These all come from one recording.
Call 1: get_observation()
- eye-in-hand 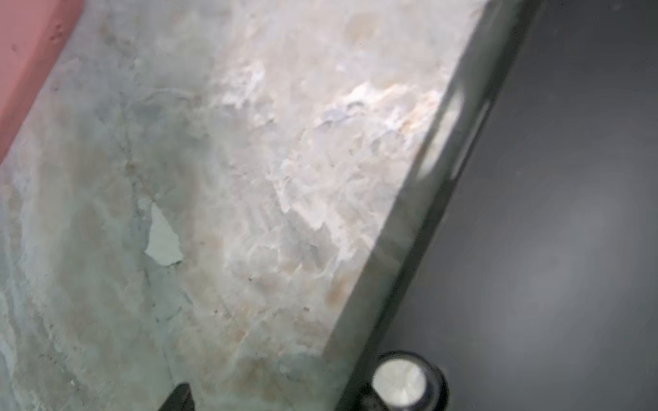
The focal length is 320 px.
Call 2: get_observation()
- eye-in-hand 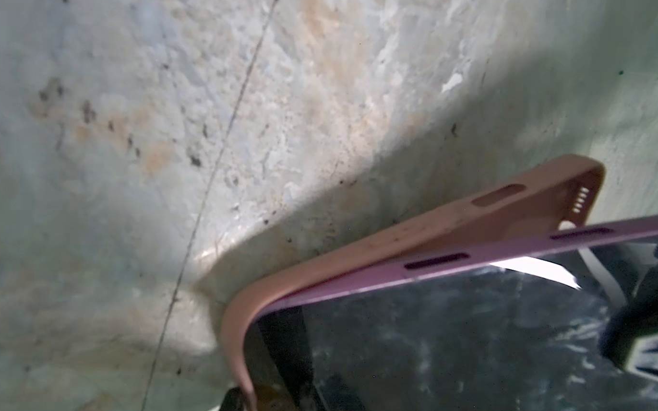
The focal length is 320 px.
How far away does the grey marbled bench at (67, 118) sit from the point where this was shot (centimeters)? 5.2 cm.
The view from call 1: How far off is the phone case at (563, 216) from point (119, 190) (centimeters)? 13.2 cm.
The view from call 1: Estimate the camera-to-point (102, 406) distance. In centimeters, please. 11.9 cm.
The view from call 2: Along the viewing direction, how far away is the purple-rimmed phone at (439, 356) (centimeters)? 9.9 cm.
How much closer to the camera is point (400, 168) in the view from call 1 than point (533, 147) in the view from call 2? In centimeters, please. 8.5 cm.
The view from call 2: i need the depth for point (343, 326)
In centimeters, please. 8.7 cm.
